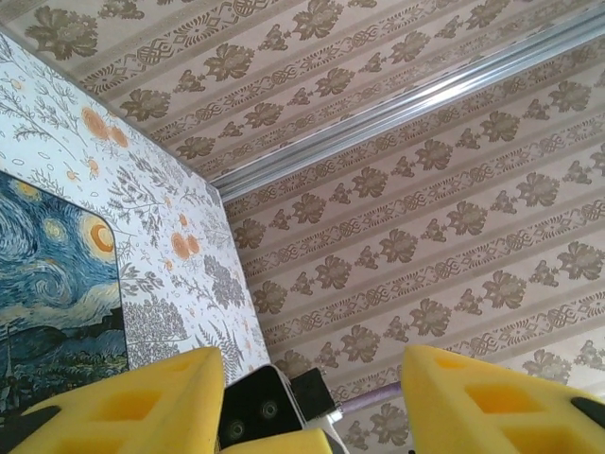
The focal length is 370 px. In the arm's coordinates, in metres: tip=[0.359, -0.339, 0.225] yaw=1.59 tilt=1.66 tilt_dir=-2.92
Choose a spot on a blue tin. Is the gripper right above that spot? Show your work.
Blue tin: at (47, 285)
Going straight down, the gripper lands: left of the image
Offset right in the image: about -0.042 m (as if seen from straight overhead; perspective puts the point's pixel right of the landing spot)
Offset up in the image: about 0.092 m
Image right, in the arm's axes = (cos(yaw), sin(yaw)) = (cos(1.59), sin(1.59)) = (-0.019, 1.000)
Image up, in the arm's axes = (-sin(yaw), cos(yaw)) = (-1.000, -0.019)
Move = offset right * image right + offset up * image up = -0.042 * (-0.019, 1.000) + 0.092 * (-1.000, -0.019) = (-0.091, -0.044) m
Goal = tip + move = (0.359, -0.339) + (-0.091, -0.044) = (0.268, -0.383) m
Distance to move = sqrt((-0.091)^2 + (-0.044)^2) = 0.101 m
Lined up (within 0.02 m)? 0.101 >= 0.02, so no
